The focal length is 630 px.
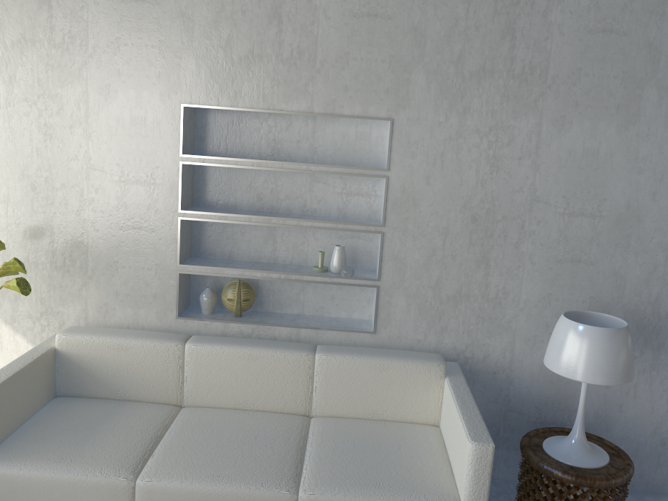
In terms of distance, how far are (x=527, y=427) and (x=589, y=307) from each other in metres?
0.64

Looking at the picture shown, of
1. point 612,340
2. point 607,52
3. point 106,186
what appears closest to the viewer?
point 612,340

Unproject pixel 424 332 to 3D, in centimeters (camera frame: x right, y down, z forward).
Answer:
(42, 38, 293)

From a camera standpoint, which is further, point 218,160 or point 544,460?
point 218,160

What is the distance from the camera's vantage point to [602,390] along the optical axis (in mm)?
2950

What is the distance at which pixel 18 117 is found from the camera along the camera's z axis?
9.26 ft

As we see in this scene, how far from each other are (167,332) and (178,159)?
2.58 ft

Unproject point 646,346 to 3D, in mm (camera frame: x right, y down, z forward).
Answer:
(1441, 442, 2903)

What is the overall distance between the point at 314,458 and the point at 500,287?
1.15 metres

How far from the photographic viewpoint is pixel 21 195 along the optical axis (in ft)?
9.47

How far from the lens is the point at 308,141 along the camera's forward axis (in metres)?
3.01

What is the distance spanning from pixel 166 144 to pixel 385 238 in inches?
42.0

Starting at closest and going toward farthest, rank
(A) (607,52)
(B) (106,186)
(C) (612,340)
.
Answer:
(C) (612,340)
(A) (607,52)
(B) (106,186)

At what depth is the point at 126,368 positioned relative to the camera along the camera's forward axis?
2.76 metres

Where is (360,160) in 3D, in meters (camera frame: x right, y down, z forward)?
(0.13, -0.43, 3.01)

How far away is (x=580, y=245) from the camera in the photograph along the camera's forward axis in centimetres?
283

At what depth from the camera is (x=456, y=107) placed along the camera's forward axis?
2.74 m

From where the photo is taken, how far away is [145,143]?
111 inches

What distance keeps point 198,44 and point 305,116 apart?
0.58m

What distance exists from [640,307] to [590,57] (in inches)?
45.1

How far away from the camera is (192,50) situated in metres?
2.74

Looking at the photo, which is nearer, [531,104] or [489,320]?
[531,104]

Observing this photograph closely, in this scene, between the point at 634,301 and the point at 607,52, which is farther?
the point at 634,301
